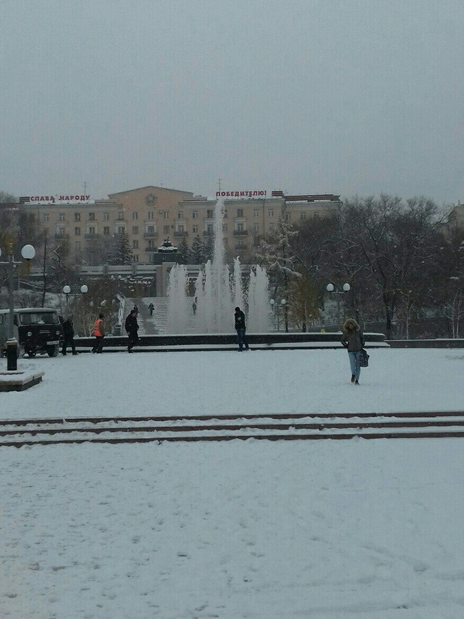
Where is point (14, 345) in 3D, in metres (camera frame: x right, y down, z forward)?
(-5.38, 0.88, 15.93)

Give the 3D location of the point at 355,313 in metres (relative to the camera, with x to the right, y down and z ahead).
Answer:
(9.31, 0.30, 48.96)

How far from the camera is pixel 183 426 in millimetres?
9787

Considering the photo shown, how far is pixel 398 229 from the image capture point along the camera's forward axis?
5017cm

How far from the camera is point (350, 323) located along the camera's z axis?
44.9 ft

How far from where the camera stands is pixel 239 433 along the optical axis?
9226mm

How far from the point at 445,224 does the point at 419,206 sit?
386 centimetres

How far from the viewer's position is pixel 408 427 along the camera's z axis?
9442 millimetres

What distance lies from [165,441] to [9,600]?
480cm

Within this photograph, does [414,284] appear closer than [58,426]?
No

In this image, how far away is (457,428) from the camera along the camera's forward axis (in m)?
9.21

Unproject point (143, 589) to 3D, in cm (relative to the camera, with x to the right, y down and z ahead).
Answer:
(-59, 185, 429)

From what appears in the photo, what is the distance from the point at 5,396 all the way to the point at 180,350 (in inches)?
492

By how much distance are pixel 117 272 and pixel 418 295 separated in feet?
133

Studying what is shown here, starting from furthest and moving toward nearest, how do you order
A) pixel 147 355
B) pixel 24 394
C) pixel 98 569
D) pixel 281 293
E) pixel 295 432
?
pixel 281 293 → pixel 147 355 → pixel 24 394 → pixel 295 432 → pixel 98 569

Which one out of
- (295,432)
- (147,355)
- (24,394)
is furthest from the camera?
(147,355)

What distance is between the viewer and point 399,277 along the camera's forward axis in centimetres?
4656

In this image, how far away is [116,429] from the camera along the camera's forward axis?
9.67 m

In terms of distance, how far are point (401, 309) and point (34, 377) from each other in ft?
128

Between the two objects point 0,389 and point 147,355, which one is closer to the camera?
point 0,389

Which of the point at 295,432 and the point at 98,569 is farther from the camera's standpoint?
the point at 295,432

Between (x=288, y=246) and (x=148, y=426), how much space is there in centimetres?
4121

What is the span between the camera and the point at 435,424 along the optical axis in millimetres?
9485
